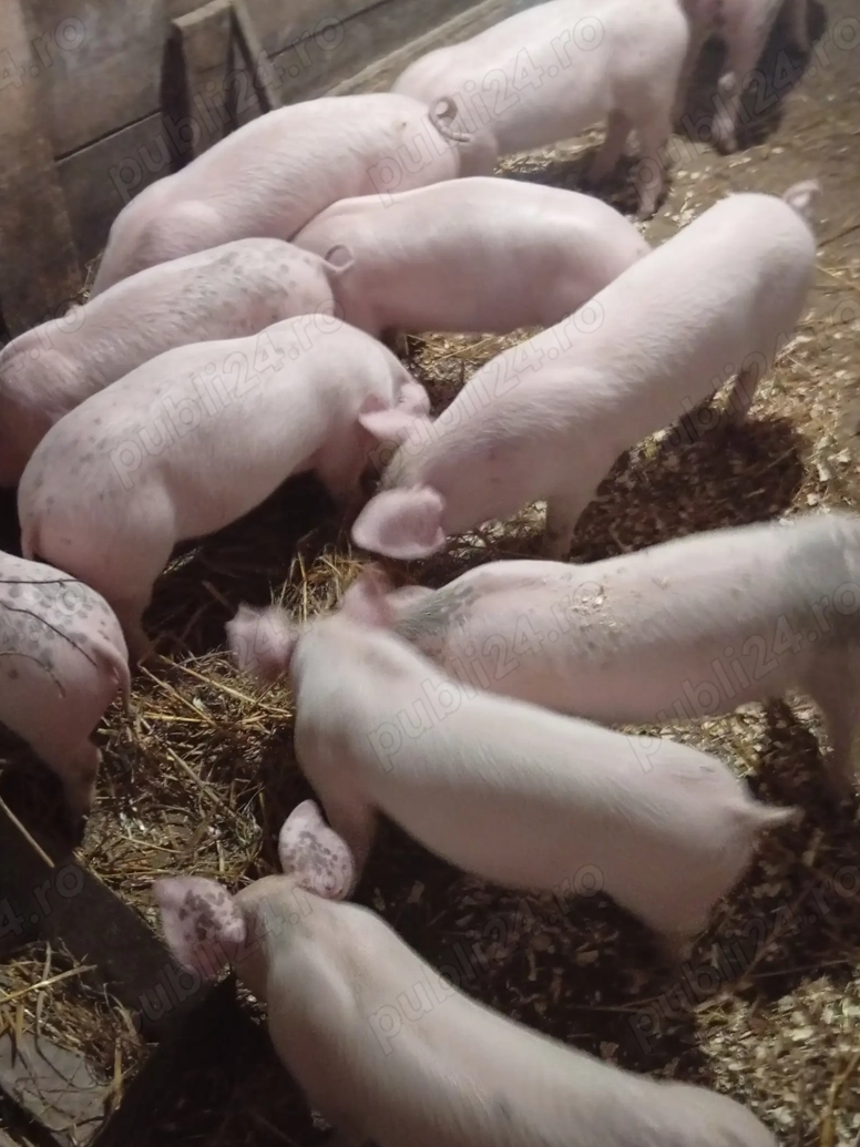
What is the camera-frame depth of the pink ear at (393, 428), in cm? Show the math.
Edge pixels: (364, 428), (430, 419)
Real size across the line of sight ≈ 10.3 cm
Apparent size = √((430 − 364)² + (428 − 419)²) = 67 px
Focal length ≈ 1150 px
Depth = focal length × real size / apparent size = 1150 × 10.3 / 67 = 176.8 cm
